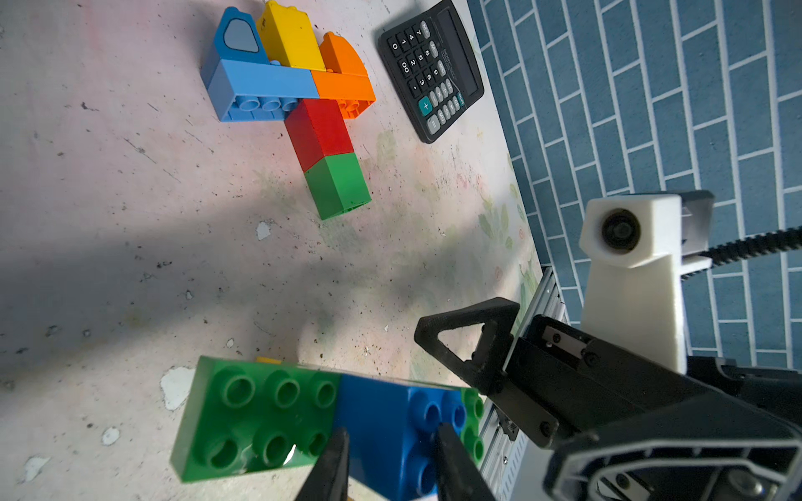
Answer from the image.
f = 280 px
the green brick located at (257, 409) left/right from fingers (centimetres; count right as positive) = -4.3
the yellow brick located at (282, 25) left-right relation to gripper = left
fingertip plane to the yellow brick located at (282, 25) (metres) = 0.179
